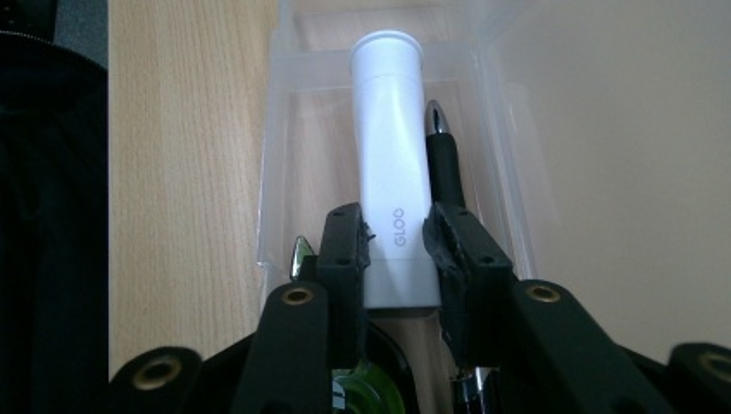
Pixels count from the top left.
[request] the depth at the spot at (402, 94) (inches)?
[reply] 4.1 in
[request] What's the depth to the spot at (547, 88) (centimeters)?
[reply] 14.2 cm
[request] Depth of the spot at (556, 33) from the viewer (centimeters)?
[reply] 15.1 cm
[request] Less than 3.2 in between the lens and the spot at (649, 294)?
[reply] No
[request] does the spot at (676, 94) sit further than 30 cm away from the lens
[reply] No
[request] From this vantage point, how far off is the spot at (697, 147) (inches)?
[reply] 5.1 in
